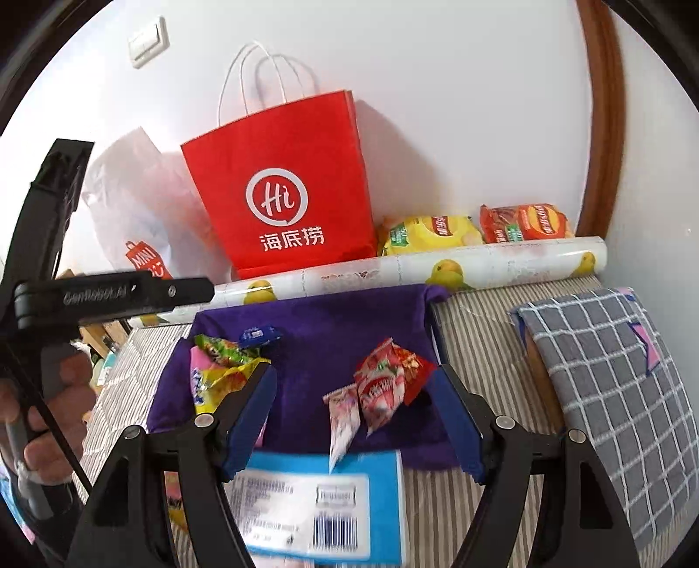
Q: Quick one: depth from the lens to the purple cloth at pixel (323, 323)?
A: 343 mm
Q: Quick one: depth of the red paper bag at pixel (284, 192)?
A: 312 mm
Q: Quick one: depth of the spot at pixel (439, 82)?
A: 293 mm
